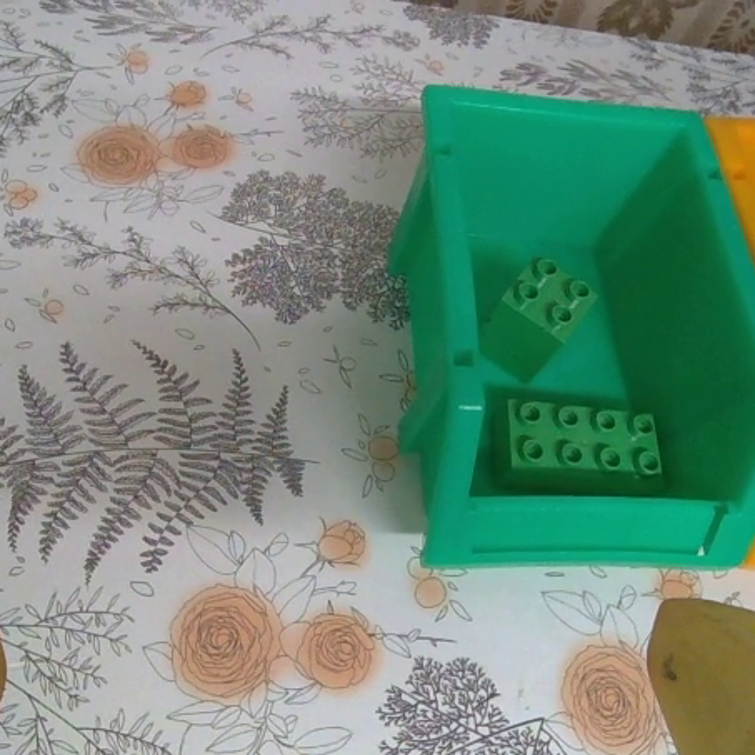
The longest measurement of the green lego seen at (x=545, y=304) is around 5 cm.
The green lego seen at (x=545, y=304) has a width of 3 cm.
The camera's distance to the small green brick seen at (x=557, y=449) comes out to 26 cm.
